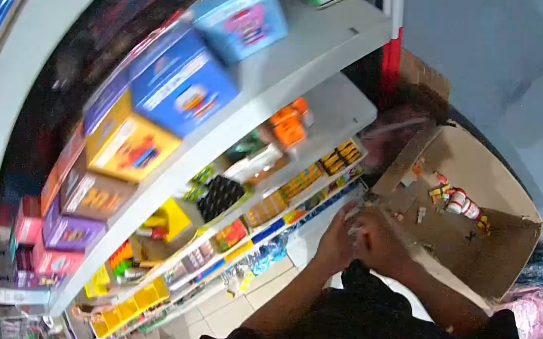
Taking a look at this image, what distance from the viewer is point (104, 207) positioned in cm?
25.6

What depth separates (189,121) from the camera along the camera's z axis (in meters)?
0.247

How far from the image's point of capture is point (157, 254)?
1.566 ft

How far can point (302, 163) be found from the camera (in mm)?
504

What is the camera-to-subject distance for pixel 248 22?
22.6cm

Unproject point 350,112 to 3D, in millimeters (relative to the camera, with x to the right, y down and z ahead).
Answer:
(155, -116, 469)

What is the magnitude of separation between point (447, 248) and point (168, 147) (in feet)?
3.229

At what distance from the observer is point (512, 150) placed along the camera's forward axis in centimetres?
49.0

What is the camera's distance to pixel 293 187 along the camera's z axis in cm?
76.3

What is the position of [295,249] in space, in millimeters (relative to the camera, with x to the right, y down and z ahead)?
(119, 424, 1260)

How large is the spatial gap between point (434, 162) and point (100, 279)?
1.160 meters

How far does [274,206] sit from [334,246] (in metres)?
0.360

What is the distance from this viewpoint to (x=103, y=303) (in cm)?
50.5

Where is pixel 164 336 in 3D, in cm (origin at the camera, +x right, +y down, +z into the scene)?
(-91.8, 129.7, 151.8)

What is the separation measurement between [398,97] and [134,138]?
89.8cm

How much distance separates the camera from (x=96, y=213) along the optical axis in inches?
9.83
